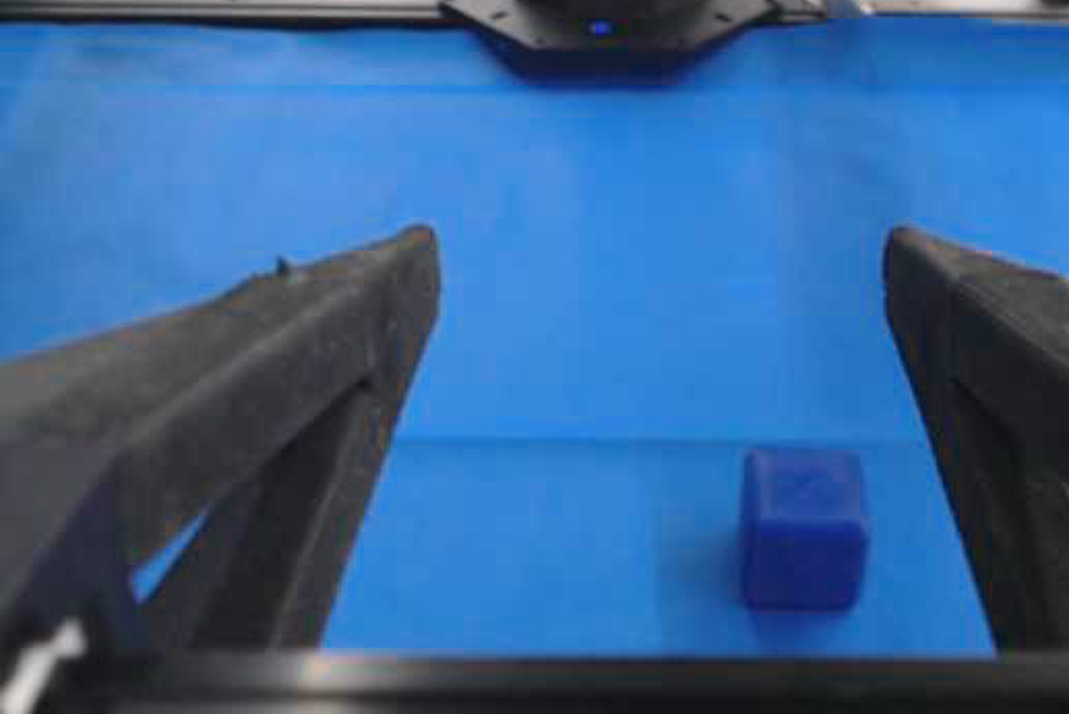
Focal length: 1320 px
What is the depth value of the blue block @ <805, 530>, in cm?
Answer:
41.4 cm
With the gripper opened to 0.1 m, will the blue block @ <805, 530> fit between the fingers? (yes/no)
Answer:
yes
